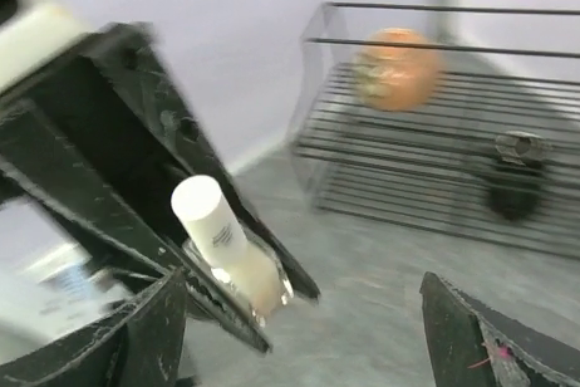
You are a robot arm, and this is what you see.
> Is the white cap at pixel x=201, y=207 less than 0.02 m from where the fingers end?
no
